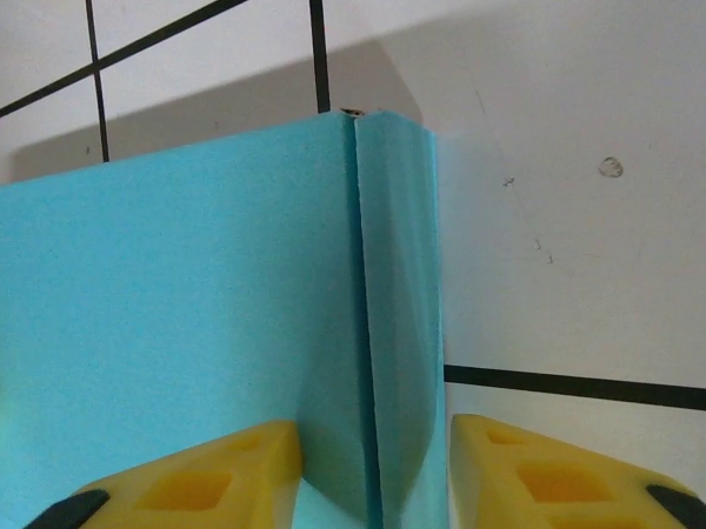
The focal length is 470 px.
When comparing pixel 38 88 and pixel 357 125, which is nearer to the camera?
pixel 357 125

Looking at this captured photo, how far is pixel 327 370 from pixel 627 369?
56 millimetres

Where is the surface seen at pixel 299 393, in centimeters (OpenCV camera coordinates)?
(-1.1, 2.7, 9.6)

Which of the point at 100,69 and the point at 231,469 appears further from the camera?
the point at 100,69

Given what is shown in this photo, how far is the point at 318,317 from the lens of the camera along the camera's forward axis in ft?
0.302

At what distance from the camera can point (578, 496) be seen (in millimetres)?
70

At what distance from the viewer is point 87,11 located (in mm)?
169

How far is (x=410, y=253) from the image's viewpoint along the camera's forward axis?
0.090 metres

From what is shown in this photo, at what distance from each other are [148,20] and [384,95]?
0.094 meters

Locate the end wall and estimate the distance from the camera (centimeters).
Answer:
(399, 290), 8.6 centimeters

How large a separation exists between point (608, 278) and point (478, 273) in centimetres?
2.5

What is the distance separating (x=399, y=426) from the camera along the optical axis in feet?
0.283

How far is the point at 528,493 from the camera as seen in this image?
61 millimetres

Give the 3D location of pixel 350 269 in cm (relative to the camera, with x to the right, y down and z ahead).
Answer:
(-0.1, 0.1, 8.6)

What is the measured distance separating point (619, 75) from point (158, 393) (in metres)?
0.128

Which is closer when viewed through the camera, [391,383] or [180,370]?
[391,383]

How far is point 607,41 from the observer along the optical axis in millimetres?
81

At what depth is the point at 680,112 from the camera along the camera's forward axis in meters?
0.076
